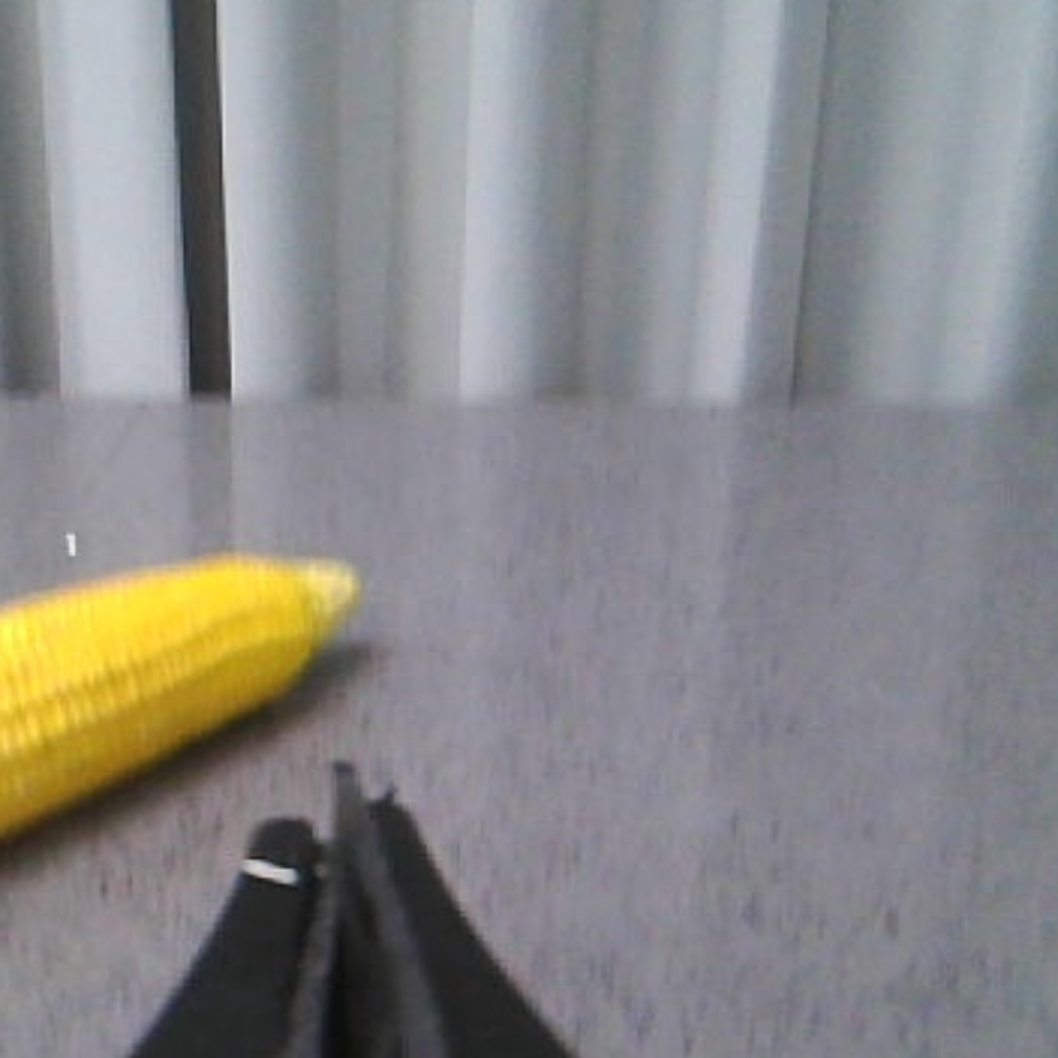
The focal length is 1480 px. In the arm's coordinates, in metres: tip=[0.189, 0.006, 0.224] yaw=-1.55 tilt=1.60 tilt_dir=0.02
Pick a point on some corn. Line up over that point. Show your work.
Corn: at (37, 713)
Going straight down, the gripper lands: below the image
Error right in the image ≈ -0.074 m
Error up in the image ≈ 0.209 m
Image right, in the arm's axes = (cos(yaw), sin(yaw)) = (cos(-1.55), sin(-1.55)) = (0.021, -1.000)
Image up, in the arm's axes = (-sin(yaw), cos(yaw)) = (1.000, 0.021)
Move = error right × image right + error up × image up = -0.074 × (0.021, -1.000) + 0.209 × (1.000, 0.021) = (0.207, 0.078) m
New position = tip + move = (0.189, 0.006) + (0.207, 0.078) = (0.396, 0.084) m
Length of the move = √(0.207² + 0.078²) = 0.221 m
Lined up before moving (within 0.02 m)? 0.221 ≥ 0.02, so no
